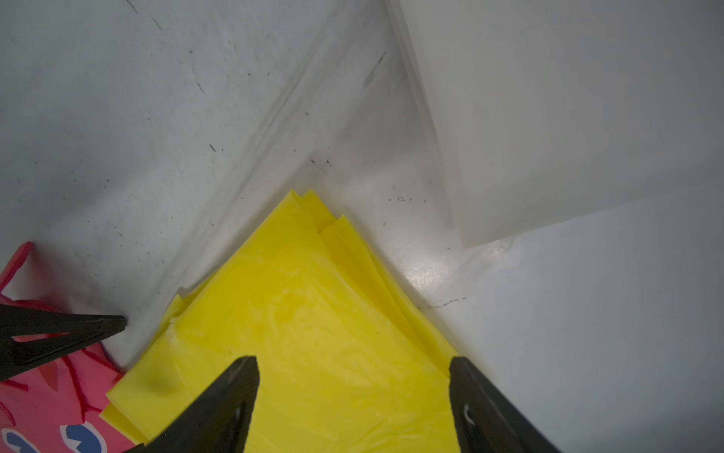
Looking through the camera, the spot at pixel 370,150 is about 0.140 m away.
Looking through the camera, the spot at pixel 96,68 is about 0.158 m away.
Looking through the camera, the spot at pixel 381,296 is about 0.152 m away.
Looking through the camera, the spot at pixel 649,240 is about 0.126 m away.
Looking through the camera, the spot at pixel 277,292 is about 0.162 m away.
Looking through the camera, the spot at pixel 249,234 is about 0.167 m away.
